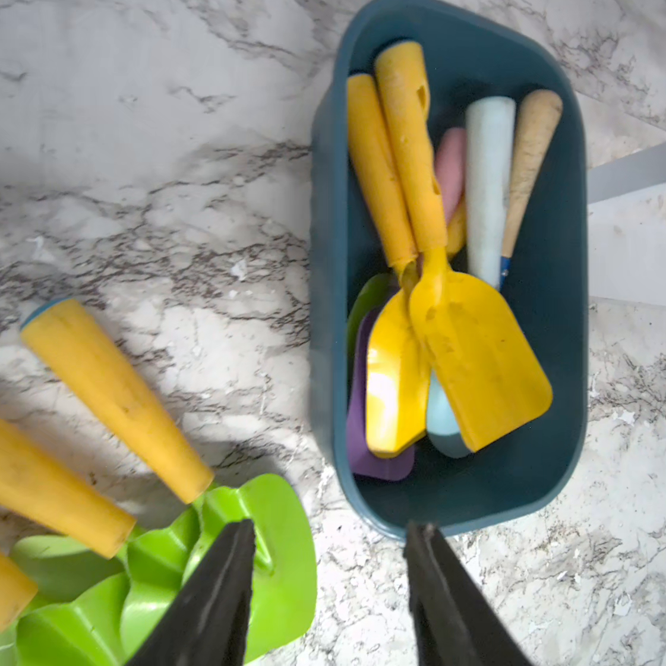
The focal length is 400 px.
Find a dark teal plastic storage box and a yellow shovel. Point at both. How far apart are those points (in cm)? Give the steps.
Dark teal plastic storage box: at (483, 60), depth ≈ 22.6 cm
Yellow shovel: at (495, 382), depth ≈ 20.9 cm
Difference across the image ≈ 16.8 cm
Depth difference = 22.6 - 20.9 = 1.7 cm
Total distance = √(difference across the image² + depth difference²) = √(16.8² + 1.7²) = 16.9 cm
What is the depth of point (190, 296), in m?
0.210
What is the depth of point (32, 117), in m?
0.183
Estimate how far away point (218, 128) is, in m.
0.216
